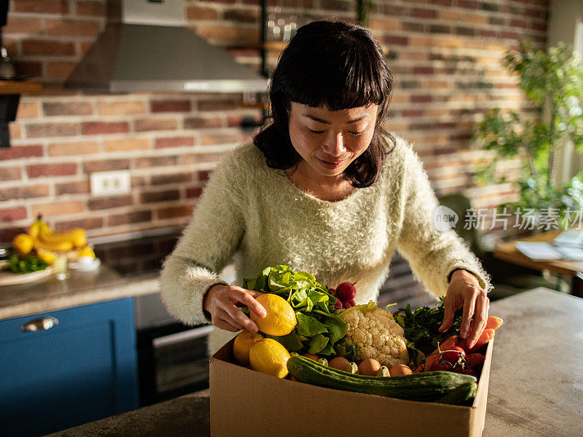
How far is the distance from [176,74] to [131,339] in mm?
1019

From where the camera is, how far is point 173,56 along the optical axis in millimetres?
2202

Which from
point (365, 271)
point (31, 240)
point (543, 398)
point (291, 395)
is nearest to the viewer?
point (291, 395)

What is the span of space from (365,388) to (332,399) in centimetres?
5

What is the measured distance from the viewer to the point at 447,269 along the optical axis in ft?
4.23

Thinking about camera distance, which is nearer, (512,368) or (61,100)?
(512,368)

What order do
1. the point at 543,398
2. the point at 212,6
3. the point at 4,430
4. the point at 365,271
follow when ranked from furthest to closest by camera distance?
the point at 212,6, the point at 4,430, the point at 365,271, the point at 543,398

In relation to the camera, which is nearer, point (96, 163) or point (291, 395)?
point (291, 395)

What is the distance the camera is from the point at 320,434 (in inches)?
32.0

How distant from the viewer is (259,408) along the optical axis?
2.77ft

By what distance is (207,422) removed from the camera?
112 cm

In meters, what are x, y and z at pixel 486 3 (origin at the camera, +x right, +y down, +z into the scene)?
(1.35, -1.48, 3.85)

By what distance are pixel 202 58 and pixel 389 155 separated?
1173 millimetres

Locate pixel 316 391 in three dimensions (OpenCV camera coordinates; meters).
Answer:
(0.04, 0.25, 0.80)

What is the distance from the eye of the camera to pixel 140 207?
8.48ft

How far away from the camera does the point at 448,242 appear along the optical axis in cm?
138

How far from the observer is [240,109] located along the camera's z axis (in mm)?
2805

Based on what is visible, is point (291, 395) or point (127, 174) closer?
point (291, 395)

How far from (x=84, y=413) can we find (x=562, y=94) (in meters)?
3.38

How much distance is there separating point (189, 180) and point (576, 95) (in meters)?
2.56

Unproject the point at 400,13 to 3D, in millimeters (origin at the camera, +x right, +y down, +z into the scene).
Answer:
(656, -1234, 3352)

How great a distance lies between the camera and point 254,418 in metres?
0.85

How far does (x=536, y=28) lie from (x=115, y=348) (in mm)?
3886
